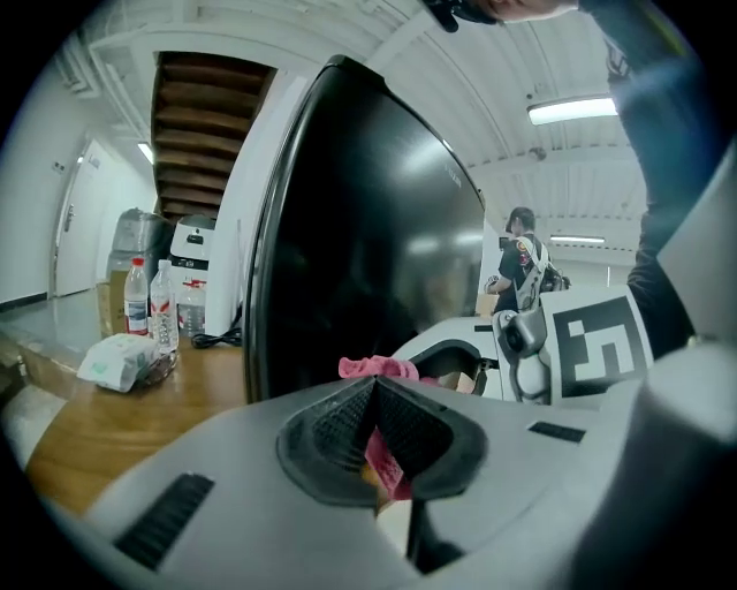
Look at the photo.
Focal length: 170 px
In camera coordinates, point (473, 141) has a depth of 159 centimeters.
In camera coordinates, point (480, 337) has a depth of 13 centimeters.
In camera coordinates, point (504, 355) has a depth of 11 centimeters.
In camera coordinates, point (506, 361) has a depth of 11 centimeters.
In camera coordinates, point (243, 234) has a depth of 118 centimeters.
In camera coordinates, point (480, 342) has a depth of 12 centimeters.
